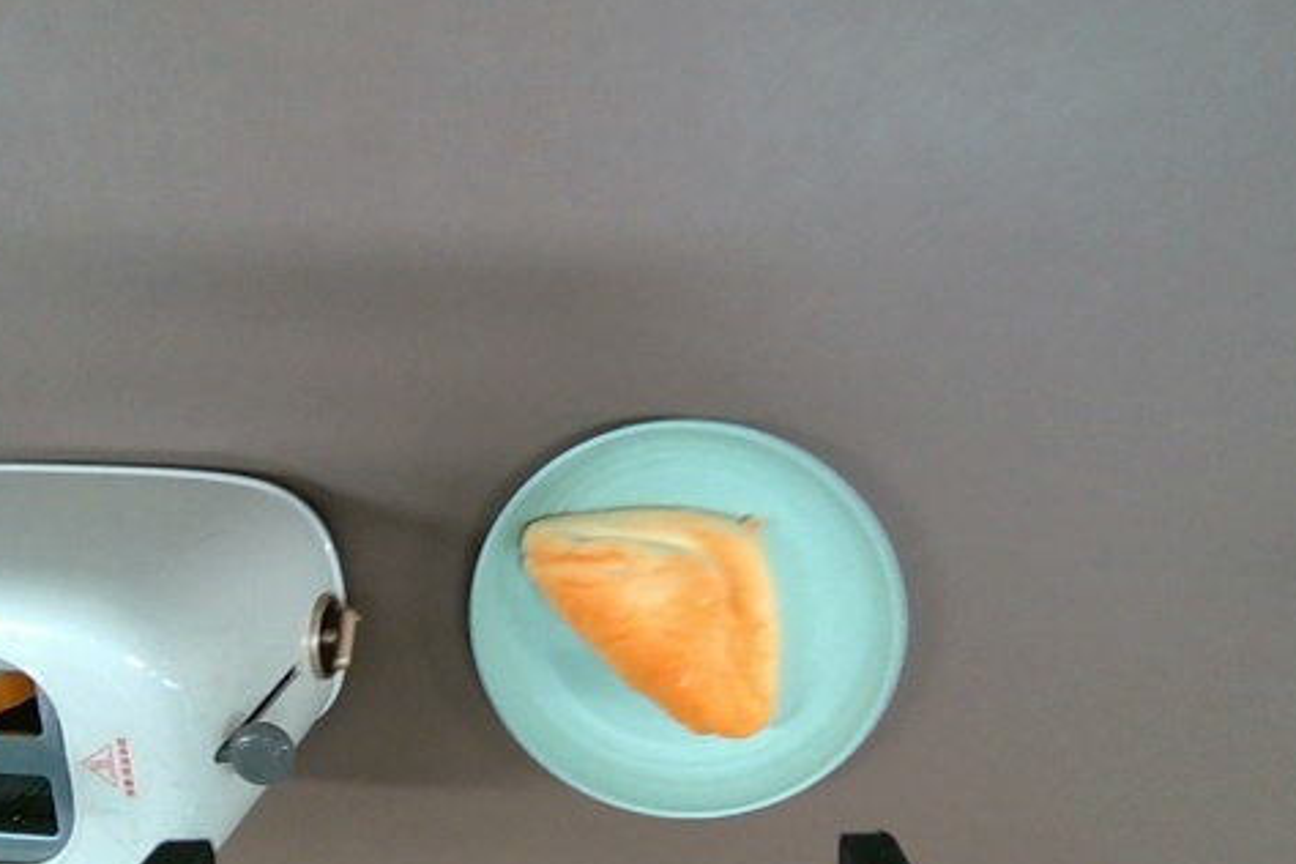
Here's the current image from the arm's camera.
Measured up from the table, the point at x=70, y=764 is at 16 cm.
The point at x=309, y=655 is 6 cm above the table.
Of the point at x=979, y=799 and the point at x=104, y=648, the point at x=979, y=799 is lower.
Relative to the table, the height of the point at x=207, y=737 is 15 cm.
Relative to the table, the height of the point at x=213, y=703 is 14 cm.
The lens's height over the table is 47 cm.
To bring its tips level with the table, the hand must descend 34 cm.
